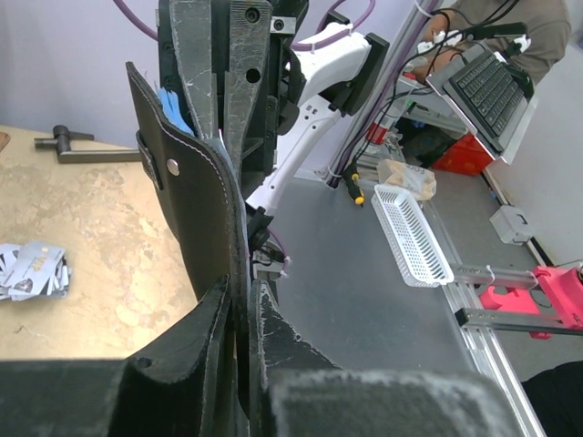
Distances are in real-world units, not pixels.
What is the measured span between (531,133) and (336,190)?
7.854 feet

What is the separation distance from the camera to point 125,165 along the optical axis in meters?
0.79

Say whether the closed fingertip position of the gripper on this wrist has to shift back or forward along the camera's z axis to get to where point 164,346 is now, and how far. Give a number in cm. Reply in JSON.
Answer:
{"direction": "back", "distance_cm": 6.7}

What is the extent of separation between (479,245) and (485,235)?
0.448ft

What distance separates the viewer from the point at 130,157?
0.79 metres

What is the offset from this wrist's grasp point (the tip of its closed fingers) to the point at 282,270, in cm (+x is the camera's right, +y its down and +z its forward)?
(0.1, 7.2, 58.6)

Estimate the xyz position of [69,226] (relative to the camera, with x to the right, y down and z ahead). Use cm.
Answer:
(-38.3, 1.3, 64.7)

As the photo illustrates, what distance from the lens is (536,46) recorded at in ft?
4.33

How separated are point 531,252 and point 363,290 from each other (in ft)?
7.68

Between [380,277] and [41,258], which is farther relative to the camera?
[380,277]

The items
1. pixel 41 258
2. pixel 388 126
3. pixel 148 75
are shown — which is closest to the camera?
pixel 41 258

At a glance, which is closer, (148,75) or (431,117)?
(148,75)

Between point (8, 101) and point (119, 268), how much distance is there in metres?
0.44

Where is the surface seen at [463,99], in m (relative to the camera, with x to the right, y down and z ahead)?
(0.273, -0.190, 0.643)

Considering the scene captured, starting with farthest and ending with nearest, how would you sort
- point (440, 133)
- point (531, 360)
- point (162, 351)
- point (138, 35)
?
point (531, 360) > point (440, 133) > point (138, 35) > point (162, 351)

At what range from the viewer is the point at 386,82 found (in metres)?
0.79

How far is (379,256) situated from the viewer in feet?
2.82

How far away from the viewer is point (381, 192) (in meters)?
0.97

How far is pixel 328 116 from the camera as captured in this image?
0.57 metres

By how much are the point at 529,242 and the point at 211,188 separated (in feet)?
9.82

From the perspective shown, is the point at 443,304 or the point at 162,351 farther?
the point at 443,304

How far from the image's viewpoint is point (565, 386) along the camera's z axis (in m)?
0.94

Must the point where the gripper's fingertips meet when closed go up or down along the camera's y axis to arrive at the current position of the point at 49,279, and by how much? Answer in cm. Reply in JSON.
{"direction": "down", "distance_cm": 6.4}

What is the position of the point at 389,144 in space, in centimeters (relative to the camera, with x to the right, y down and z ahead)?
(28.0, -21.4, 115.1)

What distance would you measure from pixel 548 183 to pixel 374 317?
242.4cm

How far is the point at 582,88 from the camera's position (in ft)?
8.13

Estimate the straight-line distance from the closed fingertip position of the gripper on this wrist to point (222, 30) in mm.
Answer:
140
